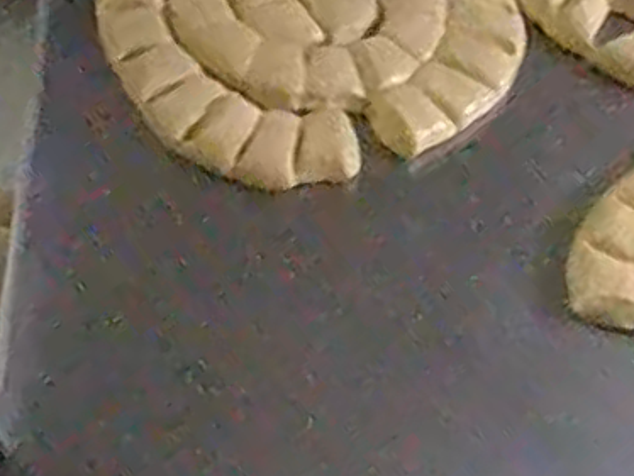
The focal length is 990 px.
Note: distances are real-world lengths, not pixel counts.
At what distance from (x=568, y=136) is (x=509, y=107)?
0.148ft

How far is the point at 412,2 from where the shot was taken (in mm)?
725

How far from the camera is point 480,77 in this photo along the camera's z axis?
694 mm

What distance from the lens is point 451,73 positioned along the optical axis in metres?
0.695

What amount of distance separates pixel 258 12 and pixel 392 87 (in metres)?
0.115

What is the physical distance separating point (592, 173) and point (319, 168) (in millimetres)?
182

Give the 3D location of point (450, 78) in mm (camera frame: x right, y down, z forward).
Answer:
(94, -112, 693)

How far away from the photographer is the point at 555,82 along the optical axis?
69.3 cm

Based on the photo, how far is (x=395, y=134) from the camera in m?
0.678

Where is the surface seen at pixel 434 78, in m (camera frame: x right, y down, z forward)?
(0.083, -0.112, 0.692)

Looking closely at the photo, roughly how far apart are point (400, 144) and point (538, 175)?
3.71 inches

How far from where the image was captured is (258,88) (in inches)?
26.86

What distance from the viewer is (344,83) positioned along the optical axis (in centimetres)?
69.2

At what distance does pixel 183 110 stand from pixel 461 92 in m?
0.193

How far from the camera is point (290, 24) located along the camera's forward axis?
2.328 feet

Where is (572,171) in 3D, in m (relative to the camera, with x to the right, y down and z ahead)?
(0.171, -0.045, 0.663)

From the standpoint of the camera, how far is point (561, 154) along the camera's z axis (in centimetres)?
66.9

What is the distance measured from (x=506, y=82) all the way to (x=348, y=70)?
112 millimetres
